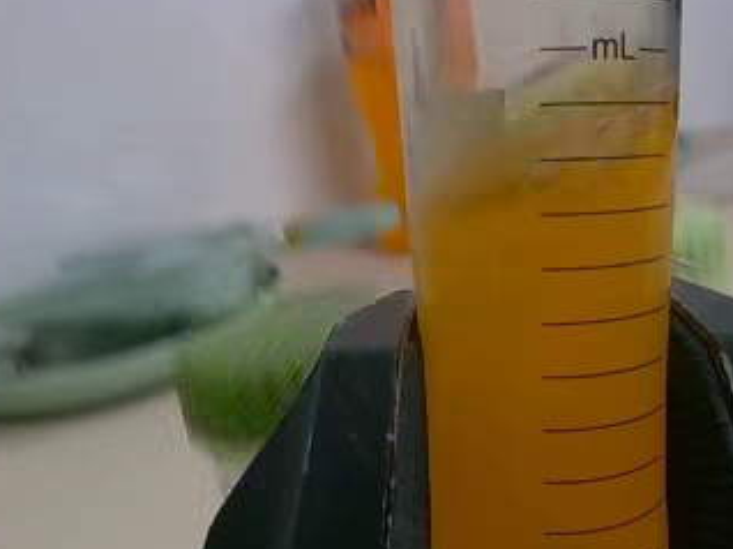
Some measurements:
Input: Depth to point (374, 169), please.
Output: 61.4 cm
Input: Work out how far point (554, 35) is from point (243, 273).
Output: 42.9 cm
Input: Out of point (231, 282) and point (552, 377), which is closer in?
Output: point (552, 377)
Input: Could you work out the distance between point (231, 282) and point (439, 100)?
Output: 41.2 cm
